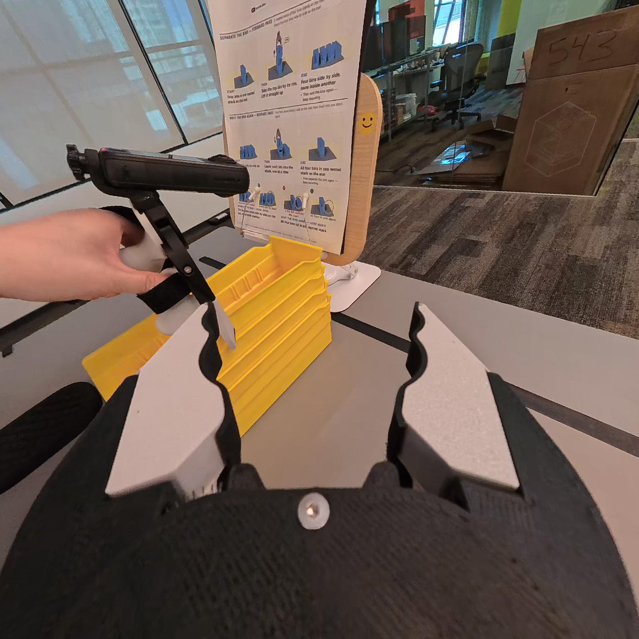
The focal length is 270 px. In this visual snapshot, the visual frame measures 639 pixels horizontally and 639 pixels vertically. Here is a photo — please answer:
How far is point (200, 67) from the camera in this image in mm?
2680

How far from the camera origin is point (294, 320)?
14.43 inches

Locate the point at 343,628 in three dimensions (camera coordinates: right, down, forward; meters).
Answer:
(0.003, 0.043, 0.038)

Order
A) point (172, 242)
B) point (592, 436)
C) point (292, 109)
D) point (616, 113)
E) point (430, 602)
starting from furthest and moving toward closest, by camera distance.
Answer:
point (616, 113) → point (292, 109) → point (592, 436) → point (172, 242) → point (430, 602)

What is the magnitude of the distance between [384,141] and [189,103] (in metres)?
2.83

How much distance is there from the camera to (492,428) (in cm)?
6.9

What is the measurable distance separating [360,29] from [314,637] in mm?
451

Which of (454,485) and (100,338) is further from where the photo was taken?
(100,338)

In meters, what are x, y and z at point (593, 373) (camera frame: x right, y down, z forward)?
(0.353, 0.069, 0.357)

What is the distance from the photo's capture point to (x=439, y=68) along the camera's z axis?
4174 millimetres

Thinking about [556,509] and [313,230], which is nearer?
[556,509]

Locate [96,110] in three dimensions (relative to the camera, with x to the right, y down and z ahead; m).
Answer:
(-1.840, -1.726, 2.246)

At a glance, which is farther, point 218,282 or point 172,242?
point 218,282

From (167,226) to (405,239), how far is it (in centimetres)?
204.9

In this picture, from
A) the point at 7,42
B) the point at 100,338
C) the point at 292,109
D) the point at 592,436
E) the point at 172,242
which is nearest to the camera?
the point at 172,242

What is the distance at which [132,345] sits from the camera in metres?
0.32

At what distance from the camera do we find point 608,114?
1.68 metres

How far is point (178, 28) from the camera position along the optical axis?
8.078 ft

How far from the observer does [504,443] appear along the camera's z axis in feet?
0.21

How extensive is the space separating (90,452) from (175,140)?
350.2 cm

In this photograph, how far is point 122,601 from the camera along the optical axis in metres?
0.04

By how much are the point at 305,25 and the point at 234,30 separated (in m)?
0.15

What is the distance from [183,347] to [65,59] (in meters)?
3.33
